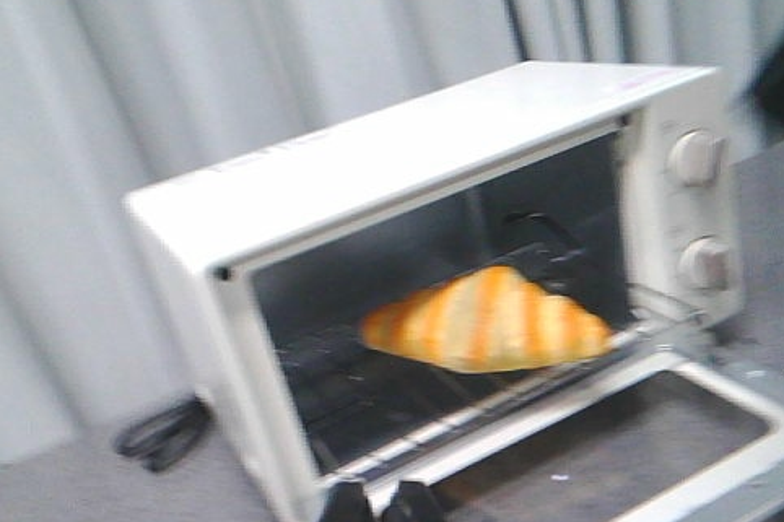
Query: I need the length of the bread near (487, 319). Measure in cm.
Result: Roughly 14.8 centimetres at its longest.
